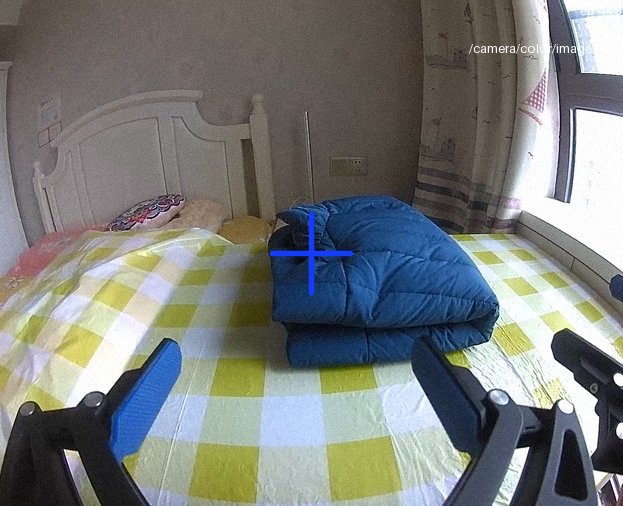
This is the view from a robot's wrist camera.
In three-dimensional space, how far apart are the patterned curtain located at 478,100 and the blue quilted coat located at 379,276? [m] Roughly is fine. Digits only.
0.81
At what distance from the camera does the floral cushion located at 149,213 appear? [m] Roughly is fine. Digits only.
0.93
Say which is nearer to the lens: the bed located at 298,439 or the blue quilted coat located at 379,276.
bed
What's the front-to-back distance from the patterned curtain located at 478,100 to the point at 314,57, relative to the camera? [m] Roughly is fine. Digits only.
0.36
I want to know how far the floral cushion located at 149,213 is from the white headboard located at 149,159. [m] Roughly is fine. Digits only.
0.42
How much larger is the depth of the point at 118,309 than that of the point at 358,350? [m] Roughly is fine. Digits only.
0.06
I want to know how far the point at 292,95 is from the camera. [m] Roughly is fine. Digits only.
1.11
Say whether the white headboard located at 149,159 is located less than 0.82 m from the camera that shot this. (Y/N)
N
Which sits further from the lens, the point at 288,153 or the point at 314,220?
point at 288,153
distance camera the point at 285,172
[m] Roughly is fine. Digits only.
1.26
